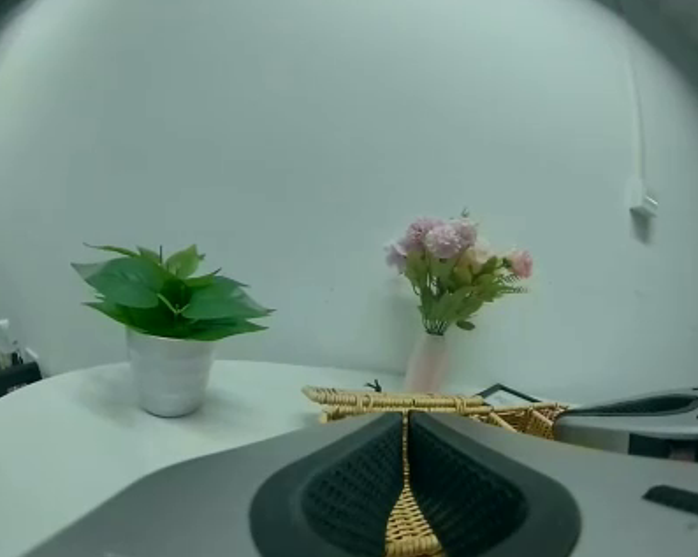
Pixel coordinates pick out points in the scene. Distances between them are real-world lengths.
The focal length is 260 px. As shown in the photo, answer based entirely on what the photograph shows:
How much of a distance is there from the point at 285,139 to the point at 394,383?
54.8 cm

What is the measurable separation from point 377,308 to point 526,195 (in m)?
0.424

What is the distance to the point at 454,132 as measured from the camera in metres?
0.509

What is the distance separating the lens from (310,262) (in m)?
0.543

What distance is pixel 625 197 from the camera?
473 mm

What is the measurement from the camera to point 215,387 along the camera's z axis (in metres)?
0.351

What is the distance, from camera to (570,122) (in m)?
0.480

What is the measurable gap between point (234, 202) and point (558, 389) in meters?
0.880

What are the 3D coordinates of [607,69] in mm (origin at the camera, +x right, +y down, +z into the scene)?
(762, -686, 456)

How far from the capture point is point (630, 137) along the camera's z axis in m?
0.461

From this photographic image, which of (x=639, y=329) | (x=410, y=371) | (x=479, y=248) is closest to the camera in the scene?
(x=479, y=248)

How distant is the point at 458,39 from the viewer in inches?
19.63

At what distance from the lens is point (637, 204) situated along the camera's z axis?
0.450 meters

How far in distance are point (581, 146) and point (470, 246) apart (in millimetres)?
541

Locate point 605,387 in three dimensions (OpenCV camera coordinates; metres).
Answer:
(0.699, 0.313, 0.493)

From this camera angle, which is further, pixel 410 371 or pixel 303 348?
pixel 303 348

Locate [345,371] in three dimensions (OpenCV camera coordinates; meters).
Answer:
(-0.010, 0.180, 0.501)

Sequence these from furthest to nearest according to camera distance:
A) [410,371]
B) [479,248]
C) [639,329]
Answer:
1. [639,329]
2. [410,371]
3. [479,248]

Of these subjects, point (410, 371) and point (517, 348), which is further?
point (517, 348)

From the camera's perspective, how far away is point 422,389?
0.392m

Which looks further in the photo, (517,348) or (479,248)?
(517,348)

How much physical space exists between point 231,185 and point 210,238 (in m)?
0.120

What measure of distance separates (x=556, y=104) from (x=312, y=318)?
2.637 ft
